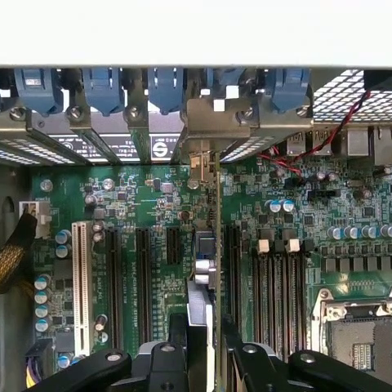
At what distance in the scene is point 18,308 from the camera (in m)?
0.20

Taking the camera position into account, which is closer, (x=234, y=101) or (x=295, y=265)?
(x=234, y=101)

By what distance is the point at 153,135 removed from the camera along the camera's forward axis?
13.5cm

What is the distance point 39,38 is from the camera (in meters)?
0.07

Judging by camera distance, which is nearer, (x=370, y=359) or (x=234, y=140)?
(x=234, y=140)

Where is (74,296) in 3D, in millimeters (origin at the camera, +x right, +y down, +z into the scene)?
(-82, 68, 210)

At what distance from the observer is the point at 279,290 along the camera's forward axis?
0.23 m

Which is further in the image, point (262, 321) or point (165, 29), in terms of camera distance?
point (262, 321)

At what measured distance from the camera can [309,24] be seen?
77 mm

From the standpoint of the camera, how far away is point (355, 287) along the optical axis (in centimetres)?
23.8

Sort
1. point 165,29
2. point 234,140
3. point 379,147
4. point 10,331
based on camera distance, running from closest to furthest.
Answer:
point 165,29 < point 234,140 < point 10,331 < point 379,147

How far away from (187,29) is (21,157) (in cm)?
13.7

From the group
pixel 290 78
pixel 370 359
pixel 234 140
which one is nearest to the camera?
pixel 290 78

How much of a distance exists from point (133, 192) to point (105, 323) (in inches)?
3.57

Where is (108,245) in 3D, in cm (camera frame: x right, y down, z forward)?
(-6.0, 3.4, 21.4)

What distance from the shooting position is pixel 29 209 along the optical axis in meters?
0.19

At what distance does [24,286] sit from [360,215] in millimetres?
240

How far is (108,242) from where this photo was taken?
214 millimetres

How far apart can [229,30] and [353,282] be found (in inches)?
8.66

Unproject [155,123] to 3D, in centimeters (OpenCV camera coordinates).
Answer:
(-1.5, -2.7, 12.0)

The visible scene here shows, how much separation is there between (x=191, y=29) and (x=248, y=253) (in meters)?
0.18

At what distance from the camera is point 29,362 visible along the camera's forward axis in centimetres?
18.5

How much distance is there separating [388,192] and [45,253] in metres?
0.25
